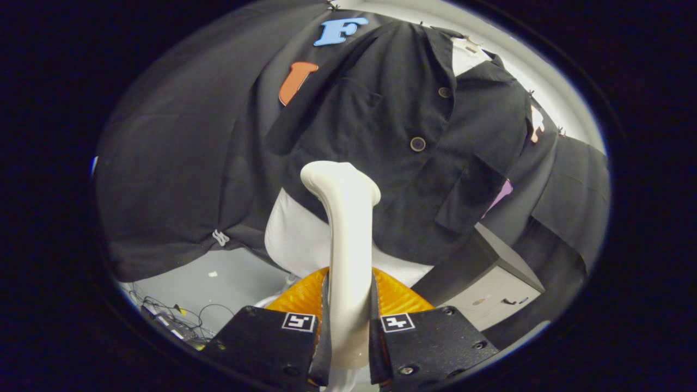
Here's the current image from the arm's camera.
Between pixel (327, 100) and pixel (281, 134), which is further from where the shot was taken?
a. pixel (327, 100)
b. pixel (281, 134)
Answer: b
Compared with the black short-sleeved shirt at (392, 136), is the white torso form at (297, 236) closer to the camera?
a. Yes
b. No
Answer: b
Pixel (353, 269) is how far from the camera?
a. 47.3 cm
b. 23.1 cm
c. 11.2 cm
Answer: c
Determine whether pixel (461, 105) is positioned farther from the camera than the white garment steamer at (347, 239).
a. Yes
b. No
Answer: a
